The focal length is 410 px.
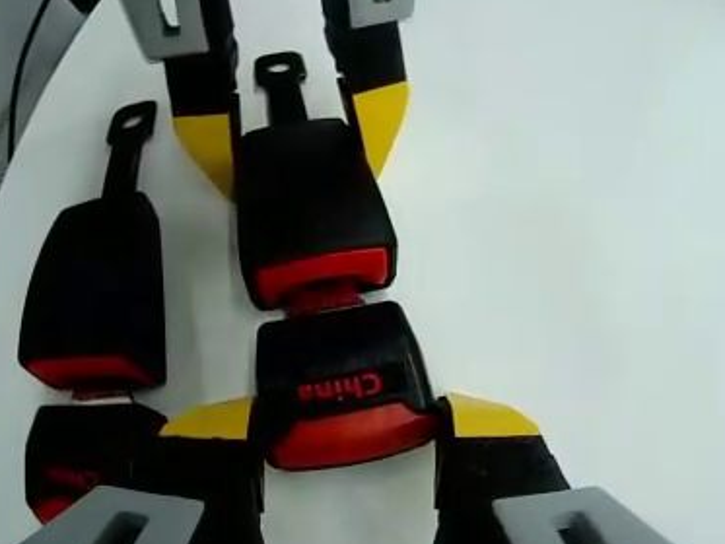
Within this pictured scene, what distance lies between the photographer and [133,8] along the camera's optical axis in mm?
90

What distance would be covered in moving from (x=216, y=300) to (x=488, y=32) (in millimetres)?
244

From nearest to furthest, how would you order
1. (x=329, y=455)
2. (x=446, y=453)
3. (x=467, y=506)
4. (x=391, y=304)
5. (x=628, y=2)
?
(x=467, y=506) < (x=446, y=453) < (x=329, y=455) < (x=391, y=304) < (x=628, y=2)

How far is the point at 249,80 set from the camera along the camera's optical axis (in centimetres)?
20.6

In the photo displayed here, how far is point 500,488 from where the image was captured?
0.07 metres

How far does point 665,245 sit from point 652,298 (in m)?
0.04

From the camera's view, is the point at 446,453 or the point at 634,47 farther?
the point at 634,47

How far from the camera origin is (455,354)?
0.480 feet

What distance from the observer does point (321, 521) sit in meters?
0.12

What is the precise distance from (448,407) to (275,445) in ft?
0.16

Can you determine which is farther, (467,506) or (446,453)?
(446,453)

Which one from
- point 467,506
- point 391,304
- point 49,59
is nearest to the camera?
point 467,506

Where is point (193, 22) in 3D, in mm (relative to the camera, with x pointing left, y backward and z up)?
(50, -99, 74)

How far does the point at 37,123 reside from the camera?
198 millimetres

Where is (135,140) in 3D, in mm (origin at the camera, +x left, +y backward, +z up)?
(109, -170, 62)

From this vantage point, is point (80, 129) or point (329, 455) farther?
point (80, 129)

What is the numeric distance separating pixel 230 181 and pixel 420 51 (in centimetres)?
15.5

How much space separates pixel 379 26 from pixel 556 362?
0.14 metres

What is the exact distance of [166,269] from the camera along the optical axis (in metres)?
0.16

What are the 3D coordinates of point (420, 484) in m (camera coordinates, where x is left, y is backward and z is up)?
(-0.020, -0.123, -0.071)

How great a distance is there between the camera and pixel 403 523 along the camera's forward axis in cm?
11.7

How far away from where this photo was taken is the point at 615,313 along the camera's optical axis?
0.512 feet

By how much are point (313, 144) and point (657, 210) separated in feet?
0.62
